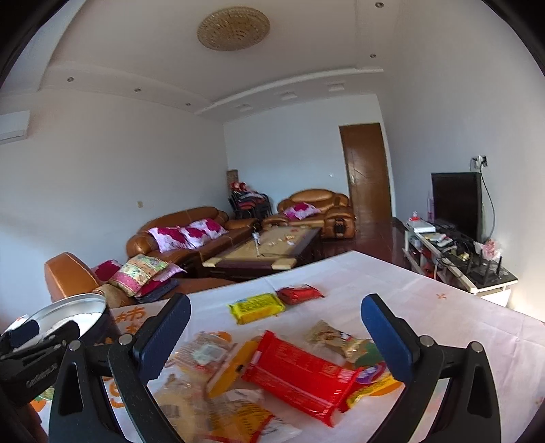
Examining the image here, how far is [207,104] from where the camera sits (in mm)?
3347

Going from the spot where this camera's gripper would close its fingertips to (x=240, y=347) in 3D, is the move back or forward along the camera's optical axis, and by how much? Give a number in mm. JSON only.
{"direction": "forward", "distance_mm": 76}

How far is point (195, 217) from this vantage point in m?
3.174

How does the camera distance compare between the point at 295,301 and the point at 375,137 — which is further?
the point at 375,137

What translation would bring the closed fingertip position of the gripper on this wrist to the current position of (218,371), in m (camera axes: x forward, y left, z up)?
(0.045, 0.058, -0.102)

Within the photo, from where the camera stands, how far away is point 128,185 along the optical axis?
2290 mm

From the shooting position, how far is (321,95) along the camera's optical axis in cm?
345.9

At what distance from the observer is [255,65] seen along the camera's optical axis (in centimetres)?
232.9

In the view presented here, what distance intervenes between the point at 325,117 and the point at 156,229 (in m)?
3.729

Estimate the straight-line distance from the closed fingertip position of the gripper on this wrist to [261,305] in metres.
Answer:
0.218

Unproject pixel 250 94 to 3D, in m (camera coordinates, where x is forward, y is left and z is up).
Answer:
(3.176, 0.432, 2.552)

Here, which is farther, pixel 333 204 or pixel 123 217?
pixel 333 204

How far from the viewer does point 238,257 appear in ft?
5.721

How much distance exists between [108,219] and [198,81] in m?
2.401

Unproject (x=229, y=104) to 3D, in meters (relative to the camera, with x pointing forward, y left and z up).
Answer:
(3.447, 0.873, 2.534)

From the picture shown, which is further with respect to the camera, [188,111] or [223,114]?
[223,114]

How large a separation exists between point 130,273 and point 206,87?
3133 mm

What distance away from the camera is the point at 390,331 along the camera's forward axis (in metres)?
0.071

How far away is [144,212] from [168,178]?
30.03 inches

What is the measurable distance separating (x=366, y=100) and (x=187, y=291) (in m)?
4.523

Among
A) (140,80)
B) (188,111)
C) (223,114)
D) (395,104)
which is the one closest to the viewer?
(140,80)

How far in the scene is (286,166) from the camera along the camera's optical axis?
4.213 meters

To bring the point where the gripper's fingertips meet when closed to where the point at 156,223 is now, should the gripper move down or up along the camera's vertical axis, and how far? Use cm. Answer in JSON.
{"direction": "up", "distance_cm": 19.6}

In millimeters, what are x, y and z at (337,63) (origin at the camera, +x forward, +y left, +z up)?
(2397, -999, 2719)

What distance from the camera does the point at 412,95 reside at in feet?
5.873

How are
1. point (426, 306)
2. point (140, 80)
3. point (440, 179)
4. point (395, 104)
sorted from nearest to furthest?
point (426, 306)
point (440, 179)
point (140, 80)
point (395, 104)

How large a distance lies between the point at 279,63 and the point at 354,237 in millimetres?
3051
